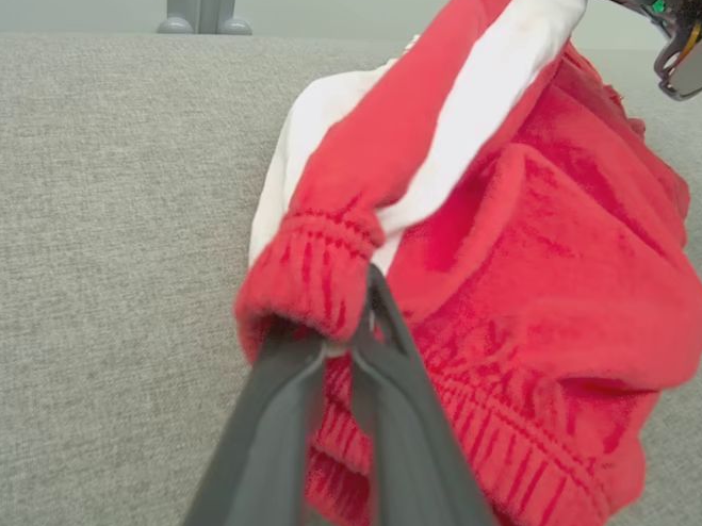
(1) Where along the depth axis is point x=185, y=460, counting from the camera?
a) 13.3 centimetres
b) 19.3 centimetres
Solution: a)
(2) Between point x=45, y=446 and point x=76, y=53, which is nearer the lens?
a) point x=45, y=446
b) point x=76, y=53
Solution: a)
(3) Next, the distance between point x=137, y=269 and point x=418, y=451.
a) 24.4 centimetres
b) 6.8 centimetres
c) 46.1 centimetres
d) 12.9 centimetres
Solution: d)
